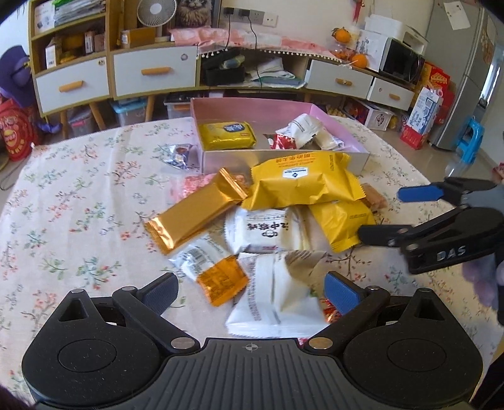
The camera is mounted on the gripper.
Q1. If the items were numbered upward starting from the bottom of the picture, which of the small orange packet at (222,282) or the gold bar at (195,211) gets the larger number?
A1. The gold bar

Q2. Which of the small orange packet at (222,282) or the gold bar at (195,211) sits with a smaller gap to the image's upper border?
A2. The gold bar

